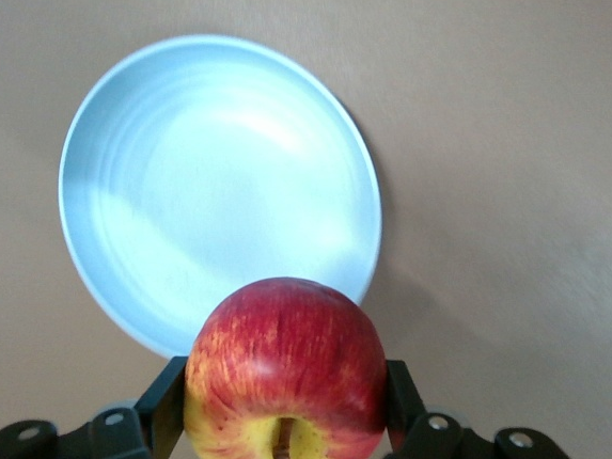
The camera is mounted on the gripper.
Estimate, in the real 3D scene, the distance from the spot at 539,184 to the spot at 573,284. Report lengths in m. Leave out the unit.

0.064

How far off is the spot at 573,284 from whoever took this picture? Report lengths in m. Leave out the unit.

0.239

What is the distance between the spot at 210,139 and the spot at 16,145, measured point to point? Report lengths in m. Leave out the unit.

0.145

Report the depth value at the spot at 592,117. Report lengths in m. Leave out the unit.

0.218

